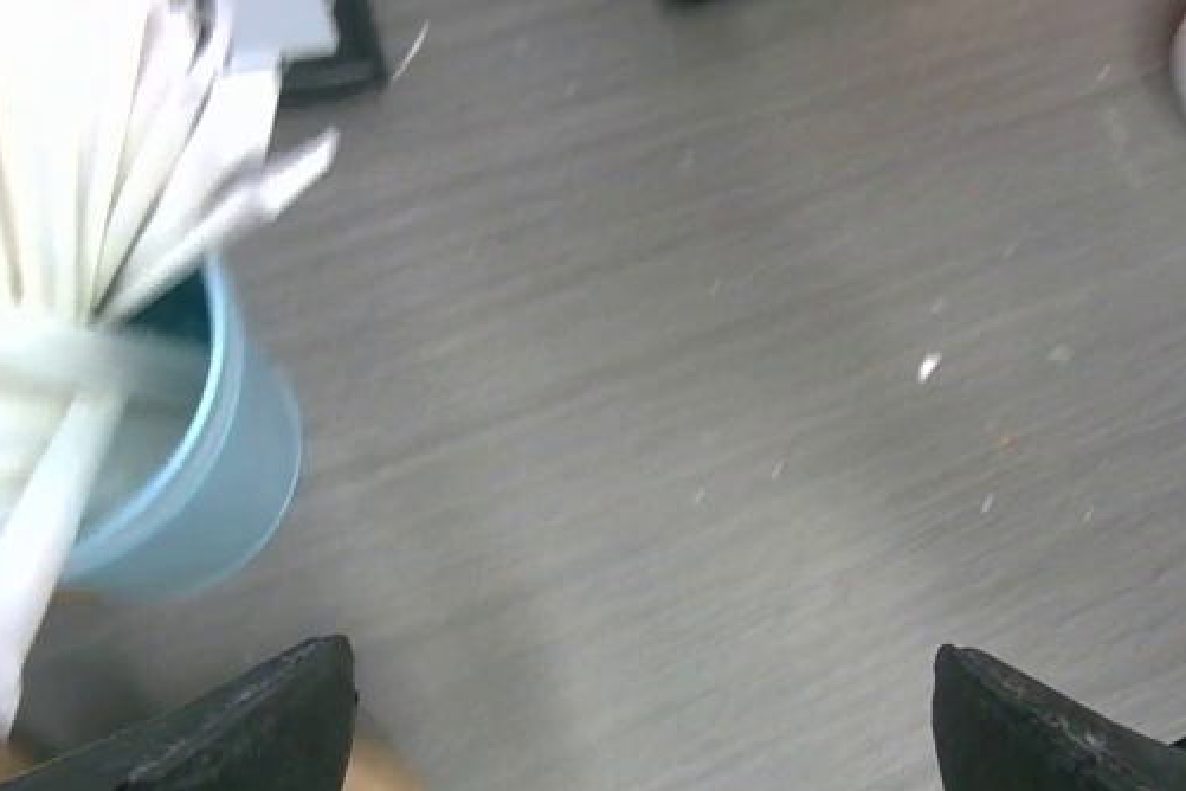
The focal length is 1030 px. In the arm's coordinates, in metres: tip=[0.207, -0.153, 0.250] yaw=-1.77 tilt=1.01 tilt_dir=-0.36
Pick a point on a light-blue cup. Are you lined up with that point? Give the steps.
Light-blue cup: at (207, 460)
Where the gripper would land if lowered vertically: (489, 656)
Offset right in the image ≈ -0.077 m
Offset up in the image ≈ 0.044 m
Image right, in the arm's axes = (cos(yaw), sin(yaw)) = (cos(-1.77), sin(-1.77)) = (-0.198, -0.980)
Image up, in the arm's axes = (-sin(yaw), cos(yaw)) = (0.980, -0.198)
Move = offset right × image right + offset up × image up = -0.077 × (-0.198, -0.980) + 0.044 × (0.980, -0.198) = (0.058, 0.067) m
New position = tip + move = (0.207, -0.153) + (0.058, 0.067) = (0.265, -0.086) m
Length of the move = √(0.058² + 0.067²) = 0.089 m
Lined up (within 0.02 m)? 0.089 ≥ 0.02, so no
